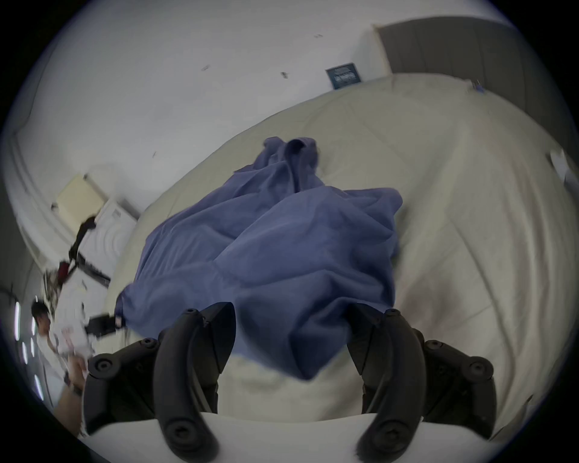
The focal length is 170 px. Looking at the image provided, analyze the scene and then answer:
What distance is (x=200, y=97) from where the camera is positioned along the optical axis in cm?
69.0

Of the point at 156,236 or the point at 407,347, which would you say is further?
the point at 156,236

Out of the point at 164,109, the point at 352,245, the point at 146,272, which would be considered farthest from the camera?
the point at 164,109

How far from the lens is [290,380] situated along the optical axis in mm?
102

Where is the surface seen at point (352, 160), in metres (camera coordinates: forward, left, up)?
(0.218, -0.089, 0.101)

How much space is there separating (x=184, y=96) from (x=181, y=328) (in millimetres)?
1158

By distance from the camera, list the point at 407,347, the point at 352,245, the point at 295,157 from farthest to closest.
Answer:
the point at 295,157, the point at 352,245, the point at 407,347

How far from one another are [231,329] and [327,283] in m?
0.075

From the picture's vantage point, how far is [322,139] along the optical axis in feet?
0.957

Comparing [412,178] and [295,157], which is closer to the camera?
[412,178]

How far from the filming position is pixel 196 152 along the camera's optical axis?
3.054 ft

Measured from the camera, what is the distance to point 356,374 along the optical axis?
87mm

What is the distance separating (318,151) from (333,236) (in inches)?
7.81

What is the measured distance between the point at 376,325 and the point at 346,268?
0.054 meters

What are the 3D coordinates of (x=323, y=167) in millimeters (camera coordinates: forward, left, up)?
(240, -50, 96)

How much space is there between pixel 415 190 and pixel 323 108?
1.408 ft

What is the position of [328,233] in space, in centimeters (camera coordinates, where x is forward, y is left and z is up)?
(13.3, -3.1, -0.1)

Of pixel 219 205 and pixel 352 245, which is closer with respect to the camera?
pixel 352 245

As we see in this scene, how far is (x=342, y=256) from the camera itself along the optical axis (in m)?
0.126

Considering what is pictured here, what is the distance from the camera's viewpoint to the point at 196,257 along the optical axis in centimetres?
26.3

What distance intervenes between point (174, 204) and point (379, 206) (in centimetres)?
67.1

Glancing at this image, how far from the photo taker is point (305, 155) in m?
0.250

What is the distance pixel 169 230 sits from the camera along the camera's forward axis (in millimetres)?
373
